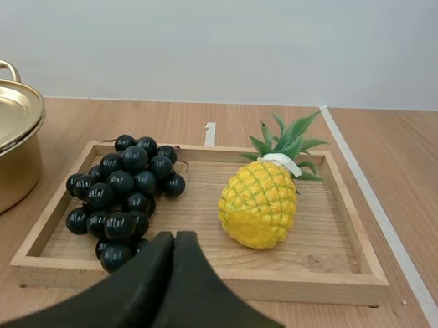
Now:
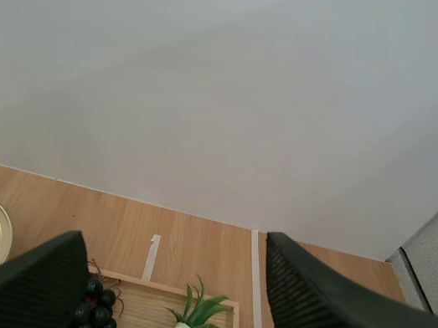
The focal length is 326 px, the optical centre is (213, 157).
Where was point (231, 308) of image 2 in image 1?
[322, 157]
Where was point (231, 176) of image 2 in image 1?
[280, 31]
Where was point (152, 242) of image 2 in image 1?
[206, 128]
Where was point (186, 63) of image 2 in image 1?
out of view
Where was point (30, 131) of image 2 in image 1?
[50, 38]
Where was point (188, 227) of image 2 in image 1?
[245, 113]
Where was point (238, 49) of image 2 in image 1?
out of view
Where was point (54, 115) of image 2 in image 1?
[70, 7]
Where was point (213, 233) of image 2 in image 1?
[274, 114]
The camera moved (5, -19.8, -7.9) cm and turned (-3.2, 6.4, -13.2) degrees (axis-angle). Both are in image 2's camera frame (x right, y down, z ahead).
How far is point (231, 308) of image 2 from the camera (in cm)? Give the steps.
Same point in image 1: (322, 157)
Lens distortion: small
Without the rotation = (322, 157) rotated by (3.2, -6.4, 13.2) degrees = (282, 159)
Shift in y = 159 − 308 = -149 px
Pixels from centre = 159 − 157 = 2 px
Depth = (focal length × move down − pixels from centre × move ahead) / shift = (326 × (-19.8) − 2 × (-7.9)) / (-149) = (-6454.8 − (-15.8)) / (-149) = -6439 / (-149) = 43.2 cm
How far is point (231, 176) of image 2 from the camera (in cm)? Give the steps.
Same point in image 1: (280, 31)
Lens distortion: small
Without the rotation = (280, 31) rotated by (3.2, -6.4, 13.2) degrees = (273, 27)
Shift in y = 27 − 176 = -149 px
Pixels from centre = 27 − 157 = -130 px
Depth = (focal length × move down − pixels from centre × move ahead) / shift = (326 × (-19.8) − (-130) × (-7.9)) / (-149) = (-6454.8 − 1027) / (-149) = -7481.8 / (-149) = 50.2 cm
